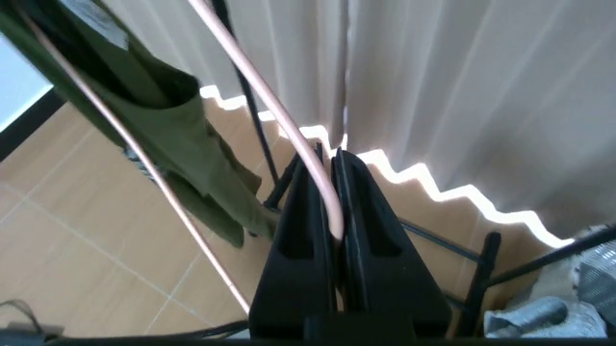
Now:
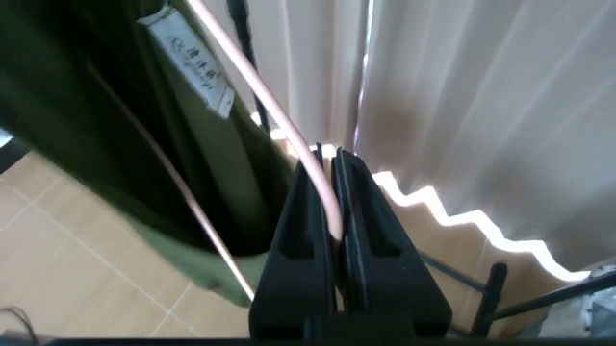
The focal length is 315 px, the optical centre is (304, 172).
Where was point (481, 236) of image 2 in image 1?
[474, 210]
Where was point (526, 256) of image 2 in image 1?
[518, 226]
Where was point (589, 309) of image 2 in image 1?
[577, 269]
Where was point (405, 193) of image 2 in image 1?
[397, 171]
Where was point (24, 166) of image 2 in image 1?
[15, 162]
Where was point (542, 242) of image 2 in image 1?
[533, 212]
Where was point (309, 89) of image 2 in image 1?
[296, 69]
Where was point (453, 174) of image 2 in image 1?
[444, 149]
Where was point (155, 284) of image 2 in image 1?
[154, 271]
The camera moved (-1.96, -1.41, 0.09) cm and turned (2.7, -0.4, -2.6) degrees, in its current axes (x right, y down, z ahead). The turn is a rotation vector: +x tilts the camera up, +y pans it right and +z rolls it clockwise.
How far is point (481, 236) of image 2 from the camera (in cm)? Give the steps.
Same point in image 1: (474, 210)
Lens distortion: small
Without the rotation = (474, 210) rotated by (-2.7, 0.4, 2.6) degrees = (476, 233)
Parallax in x = 476 - 481 = -5 px, too small to triangulate
Depth: about 107.8 cm
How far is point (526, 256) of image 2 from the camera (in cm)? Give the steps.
Same point in image 1: (518, 226)
Lens distortion: small
Without the rotation = (518, 226) rotated by (-2.7, 0.4, 2.6) degrees = (520, 252)
Parallax in x = 520 - 526 = -6 px, too small to triangulate
Depth: about 103.3 cm
